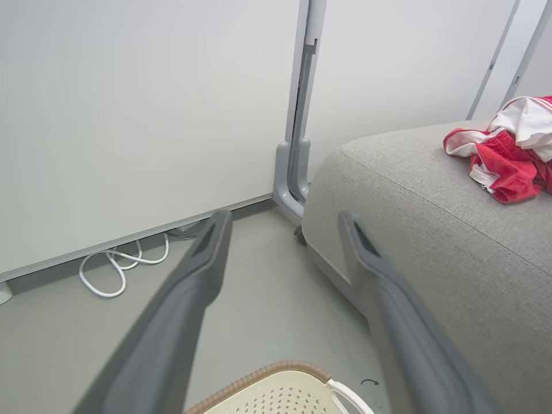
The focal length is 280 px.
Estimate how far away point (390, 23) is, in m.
0.808
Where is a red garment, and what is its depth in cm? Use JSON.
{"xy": [548, 131], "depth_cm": 35.1}
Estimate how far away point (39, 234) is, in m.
0.529
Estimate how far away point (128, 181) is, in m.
0.587
